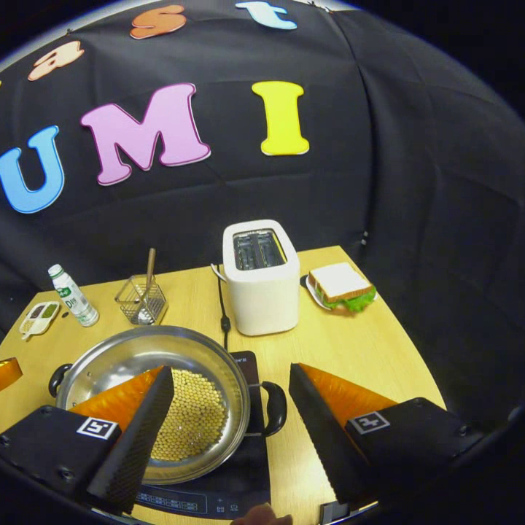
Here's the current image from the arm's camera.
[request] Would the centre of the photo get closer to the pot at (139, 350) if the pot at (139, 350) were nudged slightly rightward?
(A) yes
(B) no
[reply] A
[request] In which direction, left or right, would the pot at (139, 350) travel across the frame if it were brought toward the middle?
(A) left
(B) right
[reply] B
